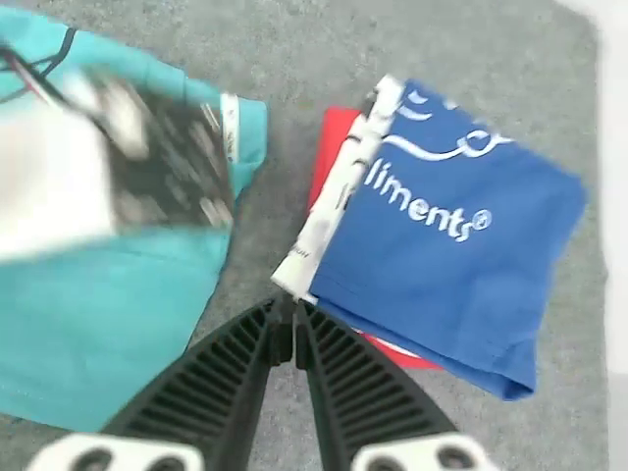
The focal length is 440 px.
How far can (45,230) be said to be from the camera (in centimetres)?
11.3

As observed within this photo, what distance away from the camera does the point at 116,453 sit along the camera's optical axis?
0.229 feet

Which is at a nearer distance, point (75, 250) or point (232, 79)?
point (75, 250)

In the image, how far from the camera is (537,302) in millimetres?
278

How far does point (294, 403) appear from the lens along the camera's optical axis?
0.287m

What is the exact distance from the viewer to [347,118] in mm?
308

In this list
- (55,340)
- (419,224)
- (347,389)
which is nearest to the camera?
(347,389)

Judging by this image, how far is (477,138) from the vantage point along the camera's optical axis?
0.303m

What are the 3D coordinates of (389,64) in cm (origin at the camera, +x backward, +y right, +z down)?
(-36.9, 5.4, -14.3)

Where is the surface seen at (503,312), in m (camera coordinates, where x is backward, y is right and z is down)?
(-0.269, 0.109, 0.047)

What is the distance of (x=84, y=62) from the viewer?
0.253 m

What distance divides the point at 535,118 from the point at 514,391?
0.303 m

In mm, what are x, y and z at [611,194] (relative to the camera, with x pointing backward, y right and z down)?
(-485, 315, -45)

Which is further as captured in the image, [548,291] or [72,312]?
[548,291]

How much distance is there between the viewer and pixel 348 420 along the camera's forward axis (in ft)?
0.279

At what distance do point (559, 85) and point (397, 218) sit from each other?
1.093 feet

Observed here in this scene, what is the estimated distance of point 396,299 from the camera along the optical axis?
25.2 centimetres

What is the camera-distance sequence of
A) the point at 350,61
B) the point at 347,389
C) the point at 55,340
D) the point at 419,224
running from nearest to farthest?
the point at 347,389 → the point at 55,340 → the point at 419,224 → the point at 350,61

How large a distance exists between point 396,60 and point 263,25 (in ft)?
0.391

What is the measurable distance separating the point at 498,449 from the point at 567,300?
6.41 inches

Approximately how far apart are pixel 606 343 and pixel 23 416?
496mm

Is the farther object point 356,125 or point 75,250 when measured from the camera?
point 356,125
